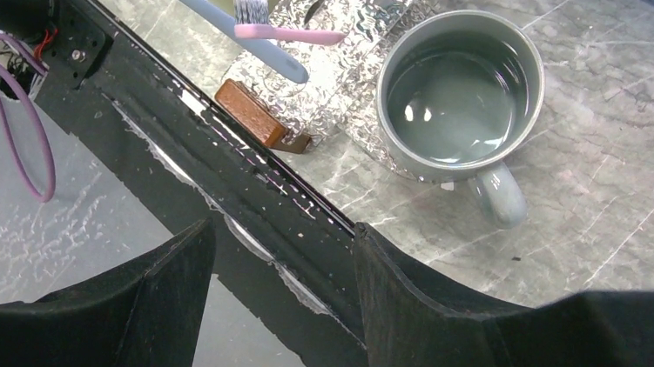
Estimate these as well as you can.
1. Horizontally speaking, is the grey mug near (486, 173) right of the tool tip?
Yes.
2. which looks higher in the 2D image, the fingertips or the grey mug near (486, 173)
The grey mug near (486, 173).
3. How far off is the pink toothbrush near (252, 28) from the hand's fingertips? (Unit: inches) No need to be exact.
3 inches.
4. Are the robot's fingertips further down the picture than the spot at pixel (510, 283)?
No.
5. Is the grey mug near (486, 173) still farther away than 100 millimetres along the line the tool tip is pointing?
No.
